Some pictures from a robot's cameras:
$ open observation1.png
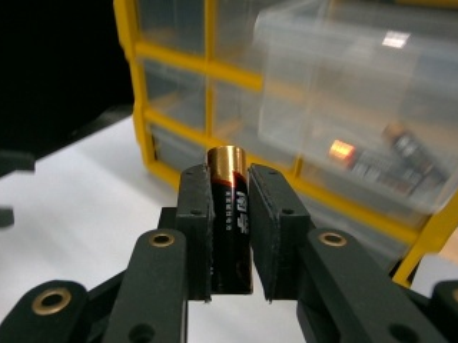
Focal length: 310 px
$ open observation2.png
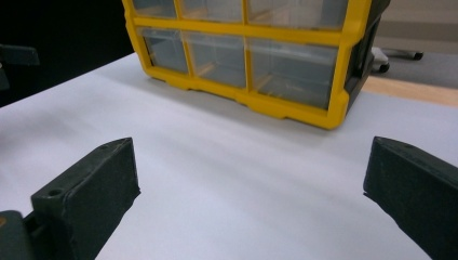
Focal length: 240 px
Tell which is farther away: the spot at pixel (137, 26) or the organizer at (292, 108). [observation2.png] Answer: The spot at pixel (137, 26).
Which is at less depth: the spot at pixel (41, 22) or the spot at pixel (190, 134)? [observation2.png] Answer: The spot at pixel (190, 134).
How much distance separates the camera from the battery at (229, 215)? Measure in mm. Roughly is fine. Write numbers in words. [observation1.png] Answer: One hundred four millimetres.
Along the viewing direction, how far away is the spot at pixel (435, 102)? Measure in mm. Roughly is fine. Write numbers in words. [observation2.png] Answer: Three hundred forty-three millimetres.
